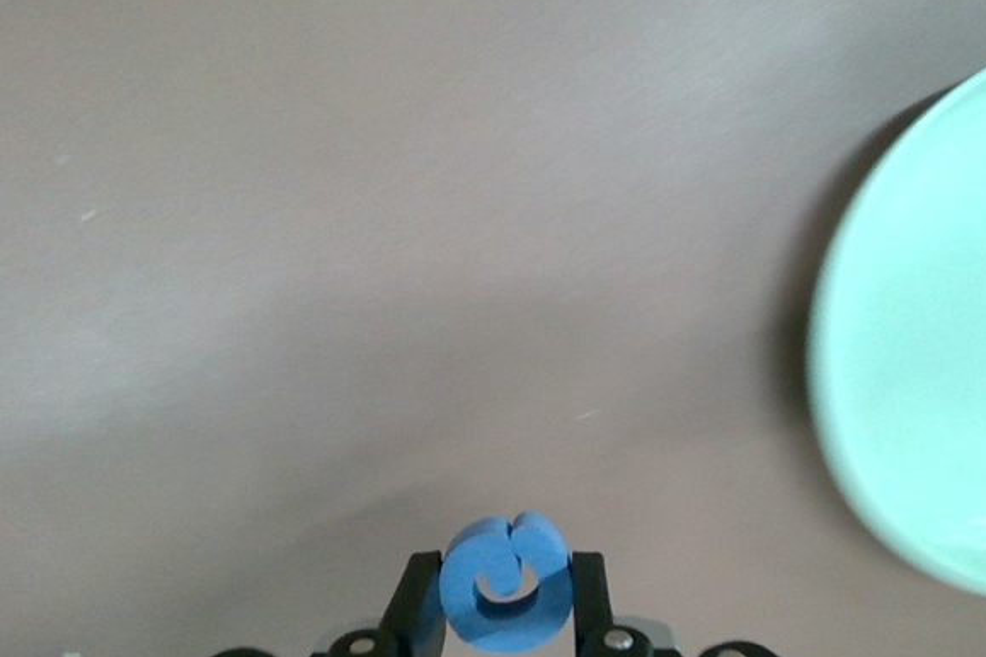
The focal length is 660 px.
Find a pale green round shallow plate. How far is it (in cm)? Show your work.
Position in the image: (947, 358)
Endpoints: (948, 96), (948, 581)
Span in the image = 581 − 96 = 485 px
Actual span ≈ 16.8 cm
Depth = focal length × actual span / span in the image = 660 × 16.8 / 485 = 22.9 cm
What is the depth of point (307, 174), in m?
0.233
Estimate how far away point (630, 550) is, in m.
0.261
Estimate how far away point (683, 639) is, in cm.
26.9
